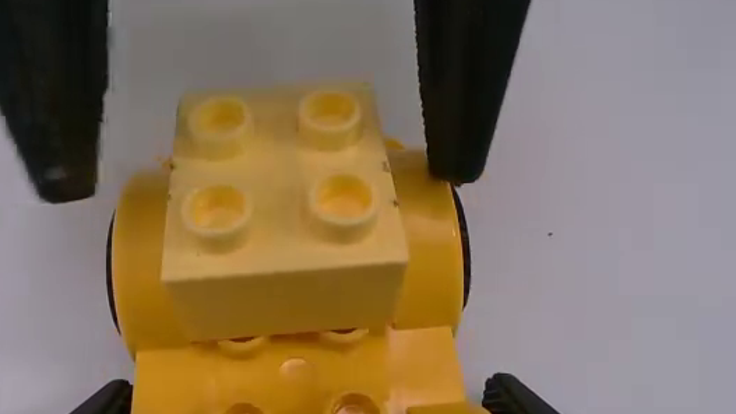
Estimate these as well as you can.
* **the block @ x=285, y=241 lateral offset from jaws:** Left 0.3 centimetres
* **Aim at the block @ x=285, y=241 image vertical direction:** Up
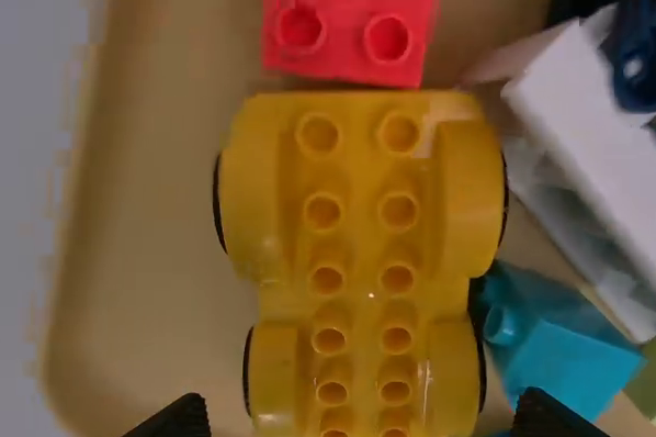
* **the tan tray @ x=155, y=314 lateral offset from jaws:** Left 6.5 centimetres
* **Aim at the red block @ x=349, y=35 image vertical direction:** Up
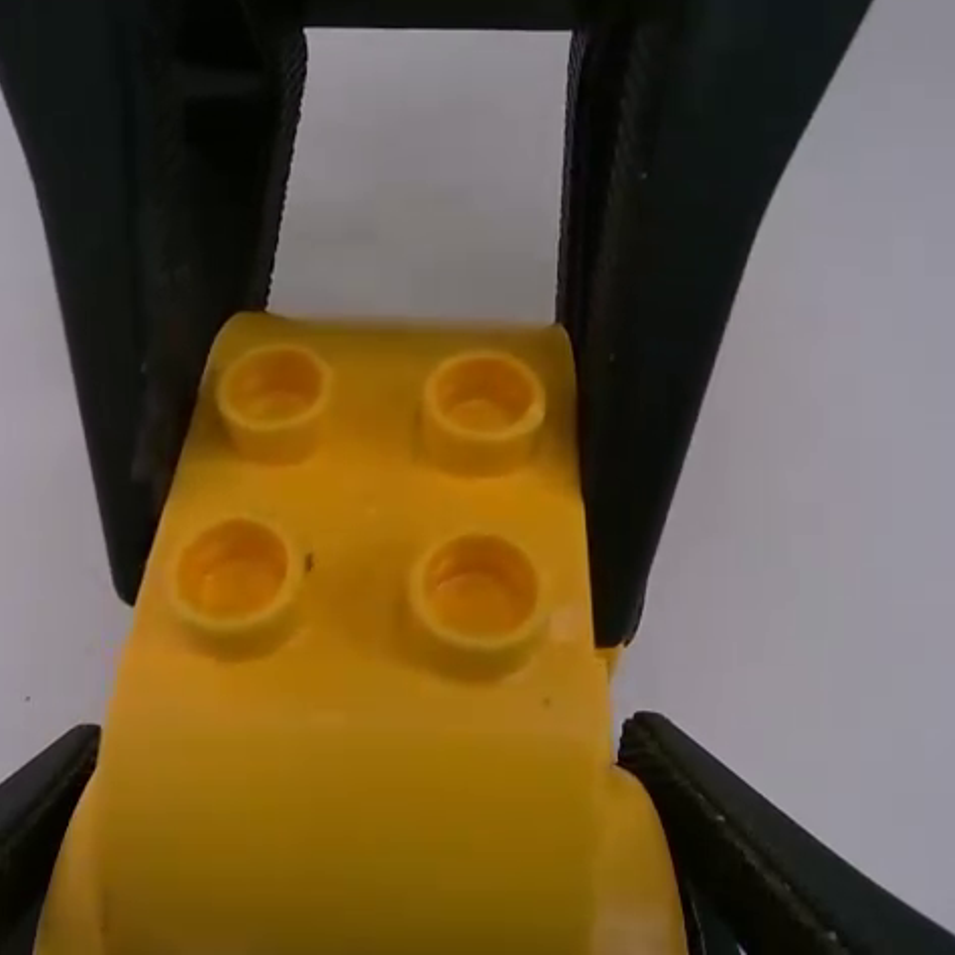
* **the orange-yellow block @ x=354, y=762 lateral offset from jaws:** Left 0.1 centimetres
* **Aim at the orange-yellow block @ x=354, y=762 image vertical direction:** Up
